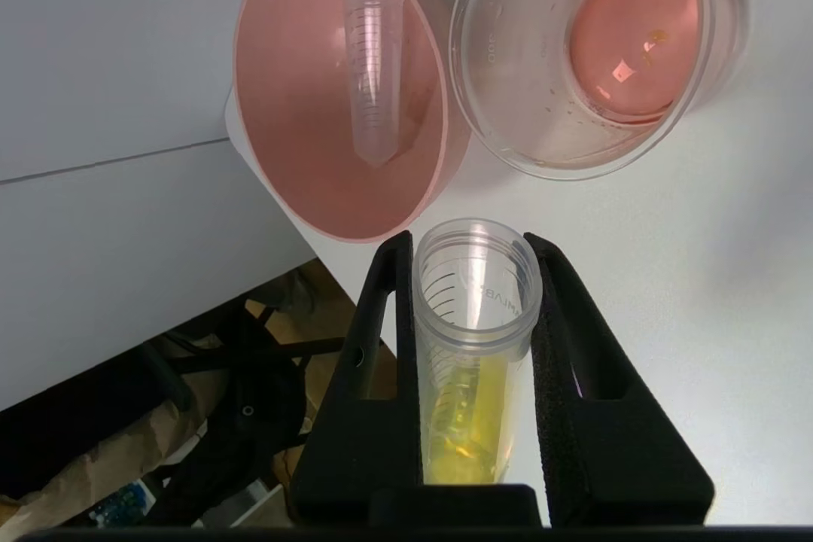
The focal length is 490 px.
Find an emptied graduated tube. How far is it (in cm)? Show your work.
Position in the image: (373, 79)
Opposite edges: (351, 83), (400, 83)
Size in pixels = 400 − 351 = 49 px
Actual size ≈ 2.8 cm
Distance from the camera = focal length × actual size ÷ size in pixels = 490 × 2.8 ÷ 49 = 28.0 cm
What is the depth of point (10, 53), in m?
0.257
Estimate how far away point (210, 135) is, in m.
0.429
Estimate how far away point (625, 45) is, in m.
0.225
